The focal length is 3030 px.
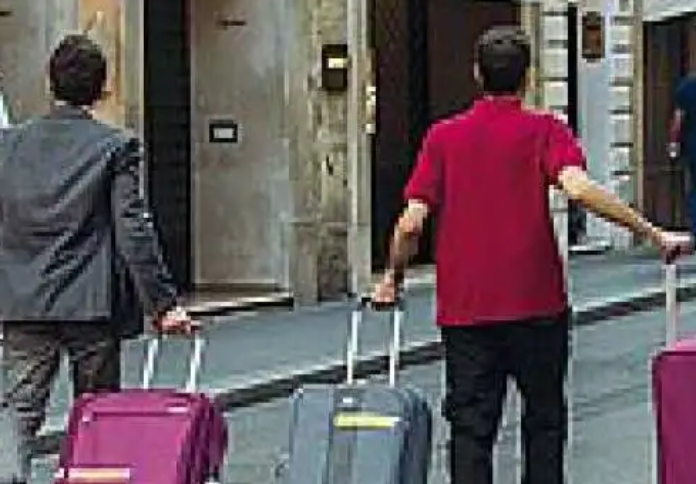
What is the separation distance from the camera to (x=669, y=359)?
29.6 feet

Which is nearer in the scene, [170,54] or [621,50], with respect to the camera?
[170,54]

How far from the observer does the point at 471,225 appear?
30.8 ft

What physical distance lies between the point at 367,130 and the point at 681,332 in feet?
11.4

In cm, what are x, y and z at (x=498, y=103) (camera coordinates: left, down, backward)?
(-47, -43, -948)

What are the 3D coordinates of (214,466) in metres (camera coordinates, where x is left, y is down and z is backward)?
(0.43, 0.72, -9.70)

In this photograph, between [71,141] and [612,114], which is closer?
[71,141]

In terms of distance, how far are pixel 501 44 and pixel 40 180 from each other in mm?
1624

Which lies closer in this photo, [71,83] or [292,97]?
[71,83]

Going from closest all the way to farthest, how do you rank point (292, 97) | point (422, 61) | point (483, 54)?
point (483, 54) < point (292, 97) < point (422, 61)

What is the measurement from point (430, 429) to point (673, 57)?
2155 cm

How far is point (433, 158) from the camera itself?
9486mm

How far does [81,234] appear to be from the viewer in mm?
9968

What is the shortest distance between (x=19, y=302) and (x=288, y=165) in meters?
11.9

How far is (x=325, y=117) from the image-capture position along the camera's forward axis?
2222cm

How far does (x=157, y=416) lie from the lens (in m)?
9.47

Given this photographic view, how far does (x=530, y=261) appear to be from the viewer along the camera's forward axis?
9.36 metres

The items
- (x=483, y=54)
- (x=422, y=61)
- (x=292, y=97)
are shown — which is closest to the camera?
(x=483, y=54)

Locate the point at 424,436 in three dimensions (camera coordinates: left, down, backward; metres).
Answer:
(-0.24, 0.60, -9.40)

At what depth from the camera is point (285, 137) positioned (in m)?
21.8

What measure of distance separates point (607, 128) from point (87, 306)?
59.7ft

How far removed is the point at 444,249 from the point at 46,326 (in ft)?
4.73

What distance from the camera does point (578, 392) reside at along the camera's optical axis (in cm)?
1655
